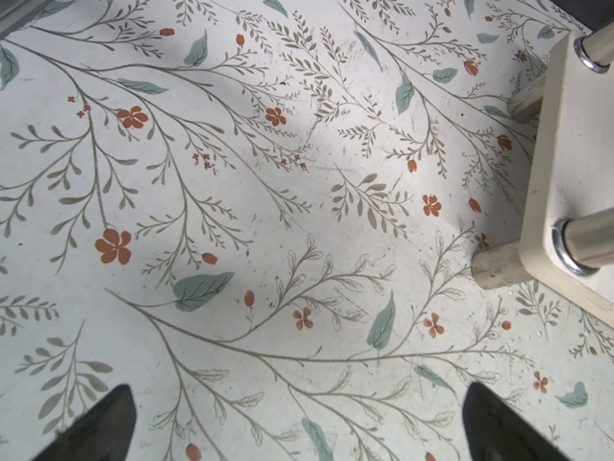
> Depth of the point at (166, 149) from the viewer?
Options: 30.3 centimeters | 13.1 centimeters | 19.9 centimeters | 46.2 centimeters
19.9 centimeters
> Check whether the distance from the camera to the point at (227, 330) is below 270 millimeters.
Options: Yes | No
Yes
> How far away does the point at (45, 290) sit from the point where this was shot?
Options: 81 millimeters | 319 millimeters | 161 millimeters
161 millimeters
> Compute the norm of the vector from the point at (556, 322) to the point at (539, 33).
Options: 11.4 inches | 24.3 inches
11.4 inches
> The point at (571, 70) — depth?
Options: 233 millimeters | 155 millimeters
233 millimeters
